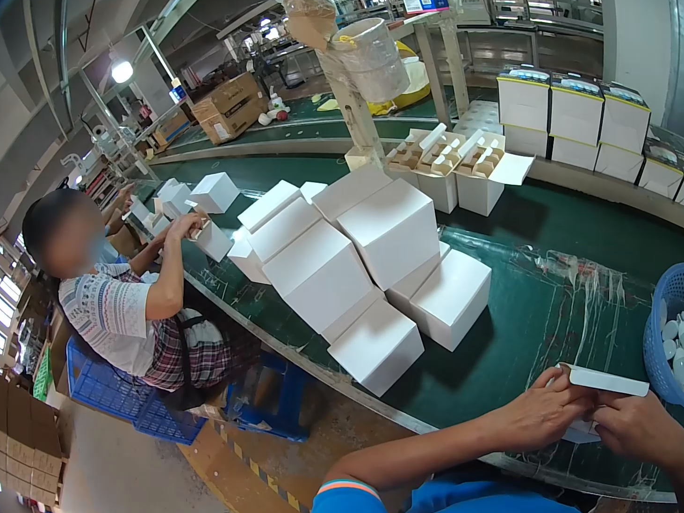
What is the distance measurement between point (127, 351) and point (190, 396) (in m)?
0.30

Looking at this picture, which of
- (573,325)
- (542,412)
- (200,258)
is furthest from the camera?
(200,258)

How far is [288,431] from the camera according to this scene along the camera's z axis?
1.11 meters

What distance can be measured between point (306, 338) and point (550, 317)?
49.3cm

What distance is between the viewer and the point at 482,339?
44.6cm

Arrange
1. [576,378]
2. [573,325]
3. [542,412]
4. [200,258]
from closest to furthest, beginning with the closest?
[576,378], [542,412], [573,325], [200,258]

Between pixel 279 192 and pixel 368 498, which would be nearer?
pixel 368 498

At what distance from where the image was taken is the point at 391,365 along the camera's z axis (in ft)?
1.37

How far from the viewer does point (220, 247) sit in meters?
0.90

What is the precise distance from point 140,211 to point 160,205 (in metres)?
0.54

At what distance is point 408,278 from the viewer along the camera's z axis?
447mm

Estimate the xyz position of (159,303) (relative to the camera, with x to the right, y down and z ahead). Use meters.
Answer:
(-0.390, 0.095, 0.513)

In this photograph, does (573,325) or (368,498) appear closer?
(368,498)

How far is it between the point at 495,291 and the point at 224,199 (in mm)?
1025

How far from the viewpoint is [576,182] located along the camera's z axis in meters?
0.55

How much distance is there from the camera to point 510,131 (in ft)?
1.92

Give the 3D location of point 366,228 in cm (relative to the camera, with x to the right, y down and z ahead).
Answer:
(3.3, -3.8, 38.6)

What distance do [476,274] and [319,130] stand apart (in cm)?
112.2

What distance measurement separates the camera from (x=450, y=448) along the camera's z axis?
24.9 cm

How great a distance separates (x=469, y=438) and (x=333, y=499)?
0.551 feet

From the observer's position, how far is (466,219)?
2.074 feet

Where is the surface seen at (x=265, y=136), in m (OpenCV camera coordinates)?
(-0.505, -0.784, 1.714)

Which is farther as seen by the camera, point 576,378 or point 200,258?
point 200,258
